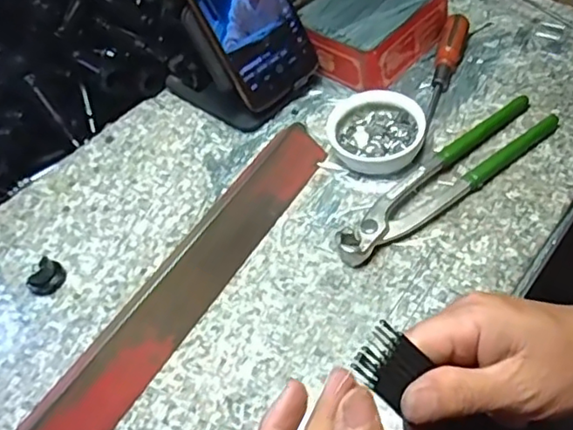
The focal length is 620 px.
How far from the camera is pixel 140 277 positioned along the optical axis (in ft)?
1.467

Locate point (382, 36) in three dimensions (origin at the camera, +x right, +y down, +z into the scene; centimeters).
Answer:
(8.3, -15.2, 51.1)

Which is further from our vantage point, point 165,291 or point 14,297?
point 14,297

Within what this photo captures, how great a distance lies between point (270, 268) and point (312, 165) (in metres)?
0.093

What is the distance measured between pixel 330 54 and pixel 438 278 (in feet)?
0.718

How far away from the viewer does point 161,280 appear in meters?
0.416

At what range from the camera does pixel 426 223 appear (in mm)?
424

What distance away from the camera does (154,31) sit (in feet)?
1.851

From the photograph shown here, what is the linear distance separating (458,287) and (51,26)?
0.407 m

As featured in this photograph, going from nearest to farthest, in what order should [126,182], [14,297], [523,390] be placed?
[523,390] < [14,297] < [126,182]

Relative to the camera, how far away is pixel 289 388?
0.260 m

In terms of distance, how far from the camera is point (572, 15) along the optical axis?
536 millimetres

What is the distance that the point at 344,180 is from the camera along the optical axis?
0.463 m

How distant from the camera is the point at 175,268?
0.421 m

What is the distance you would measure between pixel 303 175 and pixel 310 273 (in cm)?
8.7

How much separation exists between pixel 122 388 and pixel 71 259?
0.118 metres

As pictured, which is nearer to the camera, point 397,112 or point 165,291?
point 165,291

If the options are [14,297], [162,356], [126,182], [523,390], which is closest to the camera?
[523,390]

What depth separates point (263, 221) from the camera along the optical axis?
446mm

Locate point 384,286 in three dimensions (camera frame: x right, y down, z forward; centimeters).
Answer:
(6.6, 4.6, 40.1)

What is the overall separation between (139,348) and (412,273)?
6.88 inches

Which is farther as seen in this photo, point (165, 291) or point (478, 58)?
point (478, 58)

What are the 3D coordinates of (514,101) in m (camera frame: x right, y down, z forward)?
(0.184, -0.091, 0.468)
